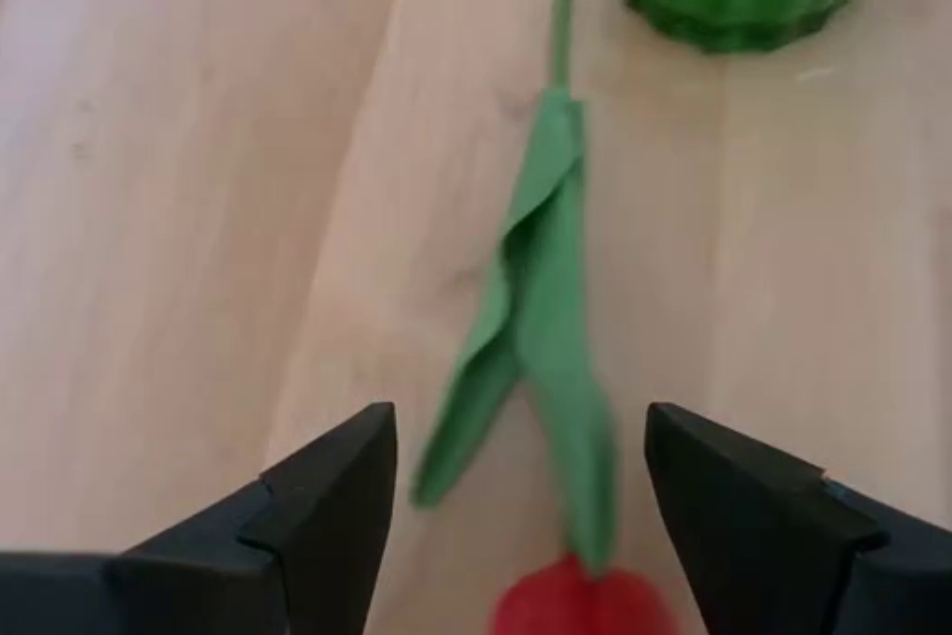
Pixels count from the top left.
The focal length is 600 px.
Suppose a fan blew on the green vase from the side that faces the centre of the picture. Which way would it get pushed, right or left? right
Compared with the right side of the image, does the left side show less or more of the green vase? less
